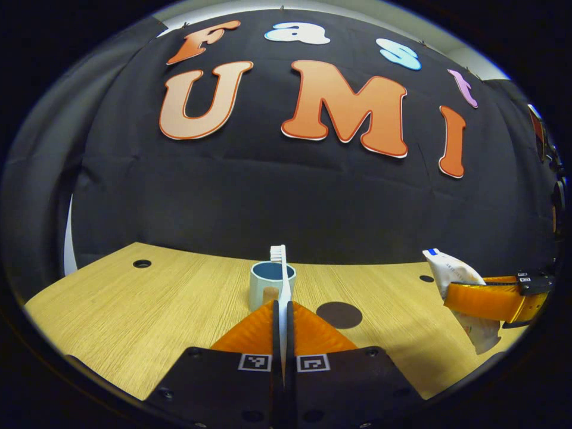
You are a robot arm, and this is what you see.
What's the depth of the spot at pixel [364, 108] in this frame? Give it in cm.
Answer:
43.7 cm
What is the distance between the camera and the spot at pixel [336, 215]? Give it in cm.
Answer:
54.6 cm
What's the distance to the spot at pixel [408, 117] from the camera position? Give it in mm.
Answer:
475 mm
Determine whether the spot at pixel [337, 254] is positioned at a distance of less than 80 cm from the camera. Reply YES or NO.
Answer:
YES
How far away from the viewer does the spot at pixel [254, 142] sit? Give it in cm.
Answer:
48.3 cm
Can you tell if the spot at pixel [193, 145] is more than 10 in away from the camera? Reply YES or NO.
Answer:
YES
